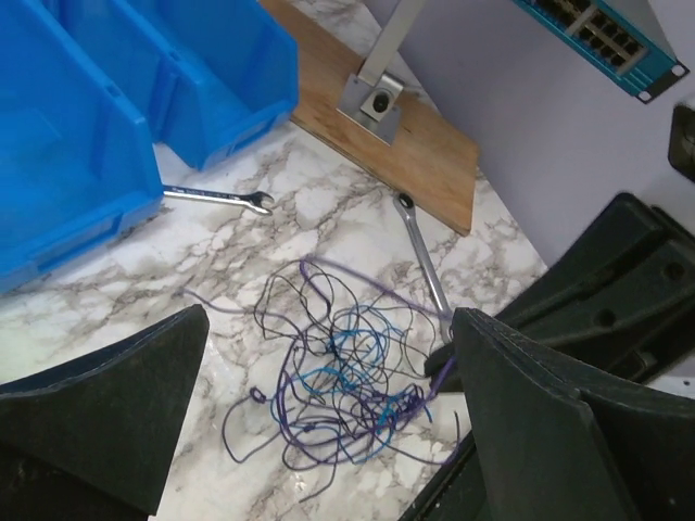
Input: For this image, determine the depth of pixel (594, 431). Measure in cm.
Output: 6.4 cm.
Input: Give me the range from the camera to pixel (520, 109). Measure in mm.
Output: 715 mm.
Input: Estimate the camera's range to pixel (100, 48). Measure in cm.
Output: 40.3 cm.
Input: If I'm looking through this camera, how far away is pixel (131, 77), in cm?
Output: 40.3 cm.
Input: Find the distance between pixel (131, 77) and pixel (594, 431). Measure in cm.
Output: 46.7 cm.
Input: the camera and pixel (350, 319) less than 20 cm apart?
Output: No.
